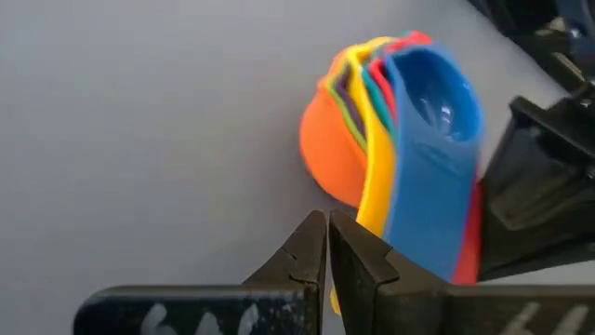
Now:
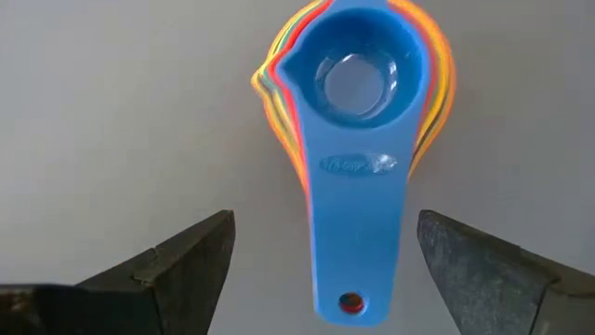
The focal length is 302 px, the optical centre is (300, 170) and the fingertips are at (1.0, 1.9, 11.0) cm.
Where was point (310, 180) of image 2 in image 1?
[403, 151]
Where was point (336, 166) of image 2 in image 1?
[424, 151]
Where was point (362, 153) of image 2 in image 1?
[444, 152]
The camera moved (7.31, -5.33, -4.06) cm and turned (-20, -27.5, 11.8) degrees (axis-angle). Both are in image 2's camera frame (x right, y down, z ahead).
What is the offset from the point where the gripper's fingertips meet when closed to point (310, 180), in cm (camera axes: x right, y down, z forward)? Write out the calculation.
Match in image 1: (403, 151)
Lens distortion: small
Corrected for the turn = (403, 151) rotated by (20, 27.5, -11.8) degrees = (623, -50)
Parallax in x = 623 − 310 = 313 px
Pixels from centre = 623 − 300 = 323 px
Depth = (focal length × move right − pixels from centre × move ahead) ÷ parallax = (302 × 7.31 − 323 × (-4.06)) ÷ 313 = (2207.62 − (-1311.38)) ÷ 313 = 3519 ÷ 313 = 11.2 cm
Right of the camera = (x − centre x) × depth ÷ focal length = (310 − 300) × 11.2 ÷ 302 = 0.4 cm
Down from the camera = (y − centre y) × depth ÷ focal length = (180 − 170) × 11.2 ÷ 302 = 0.4 cm
From the fingertips = (right, down, depth) − fingertips = (0.4, 0.4, 11.2) − (1.0, 1.9, 11.0) = (-0.6, -1.5, 0.2) cm
Between the fingers? maybe
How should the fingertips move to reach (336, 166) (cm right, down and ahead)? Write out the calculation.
Match in image 1: (424, 151)
Lens distortion: small
Corrected for the turn = (424, 151) rotated by (20, 27.5, -11.8) degrees = (671, -65)
Parallax in x = 671 − 336 = 335 px
Pixels from centre = 671 − 300 = 371 px
Depth = (focal length × move right − pixels from centre × move ahead) ÷ parallax = (302 × 7.31 − 371 × (-4.06)) ÷ 335 = (2207.62 − (-1506.26)) ÷ 335 = 3713.88 ÷ 335 = 11.1 cm
Right of the camera = (x − centre x) × depth ÷ focal length = (336 − 300) × 11.1 ÷ 302 = 1.3 cm
Down from the camera = (y − centre y) × depth ÷ focal length = (166 − 170) × 11.1 ÷ 302 = -0.1 cm
From the fingertips = (right, down, depth) − fingertips = (1.3, -0.1, 11.1) − (1.0, 1.9, 11.0) = (0.3, -2.0, 0.1) cm
Between the fingers? no
